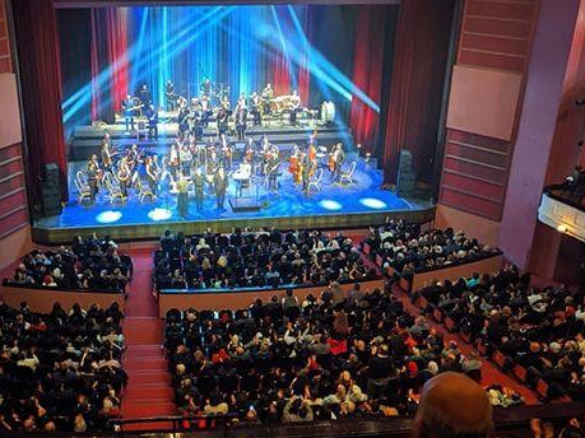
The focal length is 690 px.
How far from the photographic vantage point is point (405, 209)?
19223mm

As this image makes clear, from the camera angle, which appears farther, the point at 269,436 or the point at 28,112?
the point at 28,112

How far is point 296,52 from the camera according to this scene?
23425mm

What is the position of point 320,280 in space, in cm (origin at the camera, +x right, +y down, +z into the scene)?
(58, 130, 1457)

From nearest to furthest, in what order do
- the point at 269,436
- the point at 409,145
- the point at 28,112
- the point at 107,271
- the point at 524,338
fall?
the point at 269,436, the point at 524,338, the point at 107,271, the point at 28,112, the point at 409,145

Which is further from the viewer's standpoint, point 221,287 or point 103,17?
point 103,17

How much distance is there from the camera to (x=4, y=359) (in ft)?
34.4

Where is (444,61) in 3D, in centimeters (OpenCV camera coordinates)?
(429, -446, 1984)

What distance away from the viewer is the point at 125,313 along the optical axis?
46.3 ft

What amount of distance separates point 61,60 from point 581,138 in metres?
14.6

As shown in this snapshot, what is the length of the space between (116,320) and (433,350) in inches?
222

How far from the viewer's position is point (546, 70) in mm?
15996

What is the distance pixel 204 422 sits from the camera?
941cm

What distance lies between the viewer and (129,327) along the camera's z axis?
13.5 meters

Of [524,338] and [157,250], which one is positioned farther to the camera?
[157,250]

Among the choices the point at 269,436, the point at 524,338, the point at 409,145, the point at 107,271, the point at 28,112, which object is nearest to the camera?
the point at 269,436

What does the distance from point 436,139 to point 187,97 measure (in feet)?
27.7

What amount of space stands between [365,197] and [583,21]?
7.23m

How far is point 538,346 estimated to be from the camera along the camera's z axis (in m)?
11.7

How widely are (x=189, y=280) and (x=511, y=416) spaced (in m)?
8.75

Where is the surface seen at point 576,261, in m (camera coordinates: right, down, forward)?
(6.61, 1.00, 16.46)

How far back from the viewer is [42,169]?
17.8 metres

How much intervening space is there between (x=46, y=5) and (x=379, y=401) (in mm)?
12524
